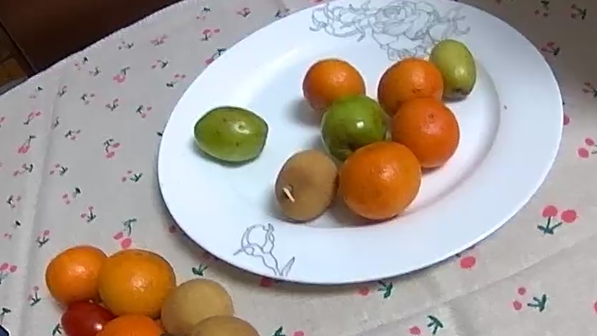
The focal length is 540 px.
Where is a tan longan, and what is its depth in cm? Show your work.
Location: (306, 185)
Edges: (306, 150), (306, 221)
Size in the image = 221 - 150 = 71 px
Real size ≈ 3.0 cm
Depth = focal length * real size / size in the image = 540 * 3.0 / 71 = 22.8 cm
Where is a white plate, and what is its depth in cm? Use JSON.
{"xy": [511, 184], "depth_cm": 19.3}
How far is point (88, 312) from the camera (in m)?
0.231
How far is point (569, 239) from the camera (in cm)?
17.7
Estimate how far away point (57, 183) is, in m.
0.328
